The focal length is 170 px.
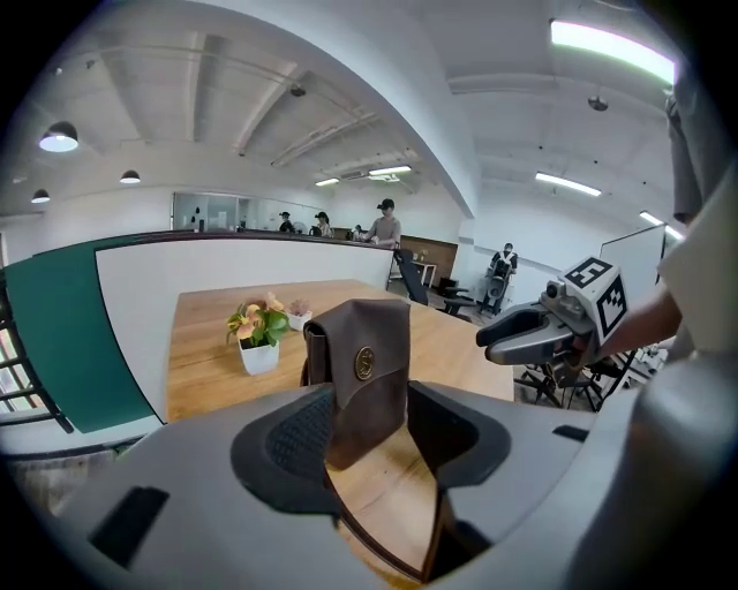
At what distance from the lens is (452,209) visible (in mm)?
4369

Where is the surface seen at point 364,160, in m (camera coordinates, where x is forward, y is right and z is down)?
(4.291, -0.127, -3.912)

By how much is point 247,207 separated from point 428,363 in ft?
23.938

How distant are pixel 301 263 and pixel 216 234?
0.451m

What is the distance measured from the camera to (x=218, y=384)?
0.238 metres

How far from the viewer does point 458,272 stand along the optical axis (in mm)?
4345

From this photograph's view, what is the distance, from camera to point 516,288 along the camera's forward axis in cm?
352.2

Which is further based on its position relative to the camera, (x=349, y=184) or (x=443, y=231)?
(x=349, y=184)

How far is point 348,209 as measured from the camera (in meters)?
6.050

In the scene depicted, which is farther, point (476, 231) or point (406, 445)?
point (476, 231)

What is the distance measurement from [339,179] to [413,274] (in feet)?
16.705

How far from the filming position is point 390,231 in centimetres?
254.7

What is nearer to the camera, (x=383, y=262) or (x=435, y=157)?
(x=383, y=262)

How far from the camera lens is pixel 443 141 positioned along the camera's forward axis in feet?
5.524

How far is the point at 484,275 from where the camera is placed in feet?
12.925

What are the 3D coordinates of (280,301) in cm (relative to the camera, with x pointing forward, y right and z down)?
(64.8, -35.3, 2.4)

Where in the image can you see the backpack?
(367, 375)

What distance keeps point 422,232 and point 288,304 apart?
5.139 meters

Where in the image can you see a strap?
(386, 552)
